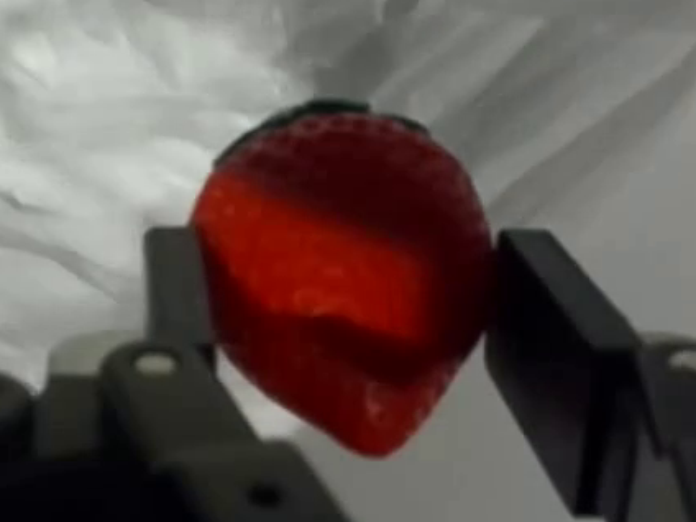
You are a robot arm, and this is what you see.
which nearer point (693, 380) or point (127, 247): Point (693, 380).
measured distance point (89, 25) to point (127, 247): 7 centimeters.
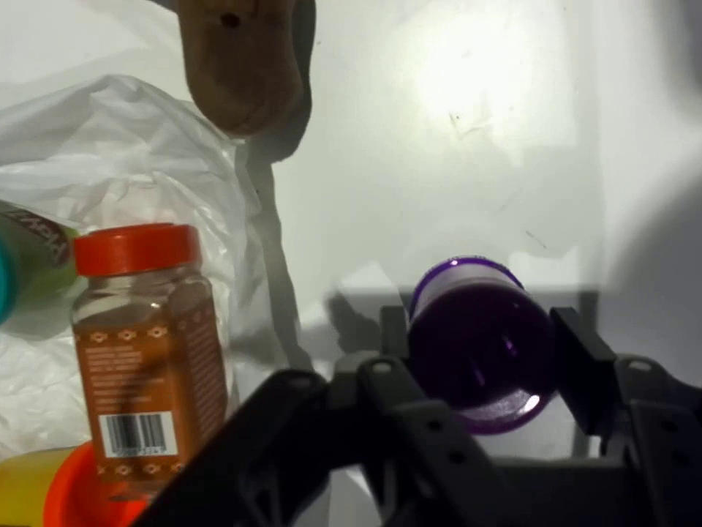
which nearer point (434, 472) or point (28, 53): Point (434, 472).
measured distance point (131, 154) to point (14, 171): 4 centimeters.
